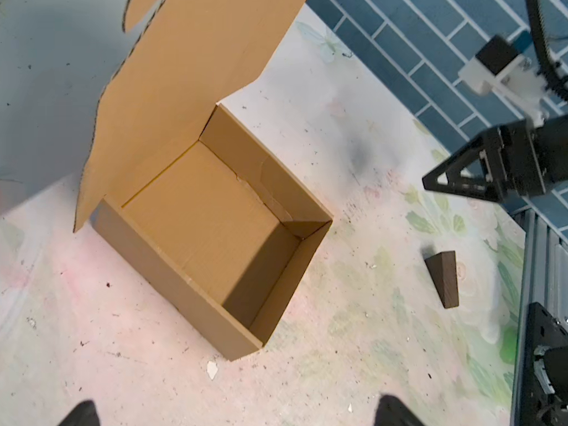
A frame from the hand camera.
the box seen at [210, 217] side relative to gripper (left/right): left
the box seen at [210, 217] depth along approach from fingertips: 0.243 m
